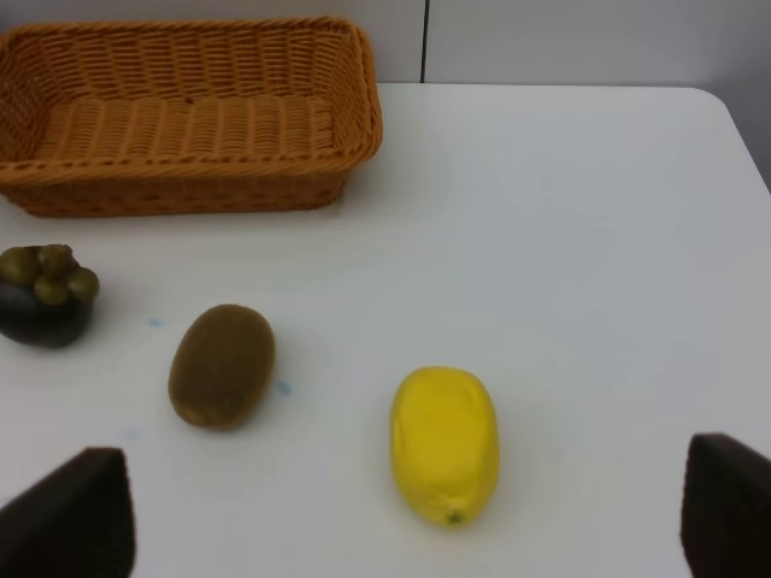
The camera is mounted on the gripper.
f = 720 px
Q: Along the gripper's pointing direction, how far is the fingertip plane from the yellow lemon? Tell me briefly.
A: Roughly 200mm ahead of the tips.
Q: Along the gripper's pointing direction, would the brown kiwi at (x=225, y=354) lie beyond a 100mm advance? Return a boolean.
A: true
Q: How far to the left or right of where the gripper is pointing is the yellow lemon? Tell me briefly.
A: About 27mm to the right, I think.
